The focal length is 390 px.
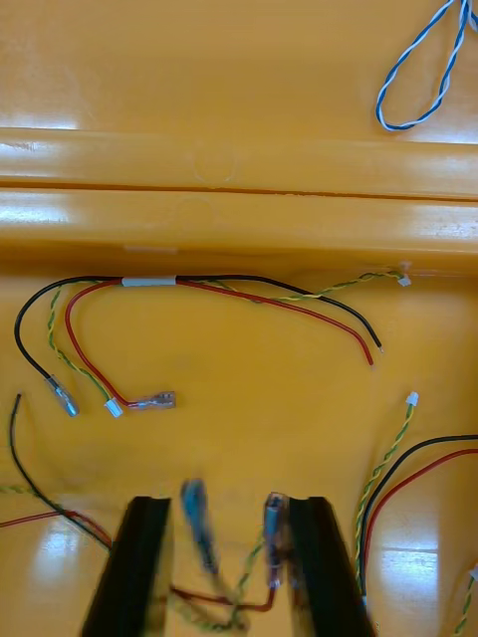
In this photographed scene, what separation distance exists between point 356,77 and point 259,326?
11.6 cm

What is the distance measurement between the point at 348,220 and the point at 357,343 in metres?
0.083

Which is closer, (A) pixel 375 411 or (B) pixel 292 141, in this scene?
(B) pixel 292 141

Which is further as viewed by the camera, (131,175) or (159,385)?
(159,385)

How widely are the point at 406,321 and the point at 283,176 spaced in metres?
0.103

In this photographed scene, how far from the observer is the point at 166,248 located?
0.120m

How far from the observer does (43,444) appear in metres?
0.188

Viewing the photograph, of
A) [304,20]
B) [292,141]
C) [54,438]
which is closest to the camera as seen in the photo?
[292,141]

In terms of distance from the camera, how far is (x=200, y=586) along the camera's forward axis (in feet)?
0.639

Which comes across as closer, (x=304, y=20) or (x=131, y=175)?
(x=131, y=175)

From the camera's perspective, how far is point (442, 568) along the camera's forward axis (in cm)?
19.1

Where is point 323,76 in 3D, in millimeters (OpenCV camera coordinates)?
(40, -105, 168)

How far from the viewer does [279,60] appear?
168mm

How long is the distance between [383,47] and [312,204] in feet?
0.355

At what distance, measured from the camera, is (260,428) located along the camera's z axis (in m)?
0.186

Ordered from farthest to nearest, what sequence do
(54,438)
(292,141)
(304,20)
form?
(54,438) > (304,20) > (292,141)

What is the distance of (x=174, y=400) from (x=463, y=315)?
0.138 meters

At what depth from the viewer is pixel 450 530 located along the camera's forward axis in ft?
0.621

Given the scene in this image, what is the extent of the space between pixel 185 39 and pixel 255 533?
0.229 meters

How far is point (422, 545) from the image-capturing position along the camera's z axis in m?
0.190

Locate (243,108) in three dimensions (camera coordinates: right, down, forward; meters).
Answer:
(0.006, -0.091, 0.170)

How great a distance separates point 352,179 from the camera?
0.111m

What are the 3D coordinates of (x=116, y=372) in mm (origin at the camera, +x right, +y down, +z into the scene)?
(-53, 25, 184)
